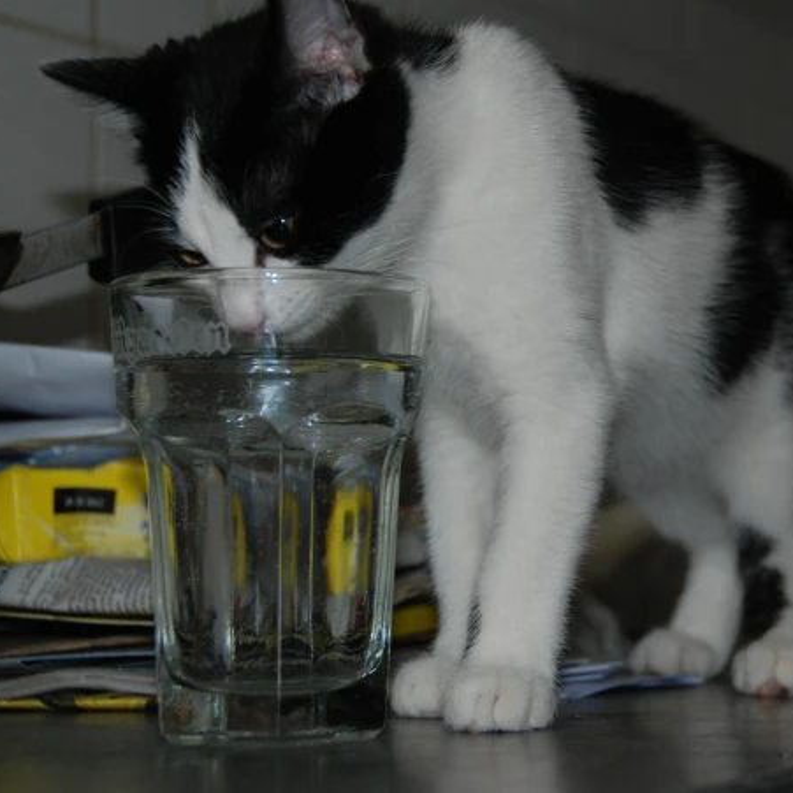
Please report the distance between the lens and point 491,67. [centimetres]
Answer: 83.0
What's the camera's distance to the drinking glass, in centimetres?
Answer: 71.9
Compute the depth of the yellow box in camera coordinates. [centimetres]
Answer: 81.6
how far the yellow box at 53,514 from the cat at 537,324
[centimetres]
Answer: 17.5
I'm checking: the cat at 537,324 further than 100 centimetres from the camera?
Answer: No.
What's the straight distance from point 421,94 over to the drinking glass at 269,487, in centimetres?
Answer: 15.4
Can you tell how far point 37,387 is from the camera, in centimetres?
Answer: 84.0
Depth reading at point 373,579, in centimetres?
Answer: 73.1
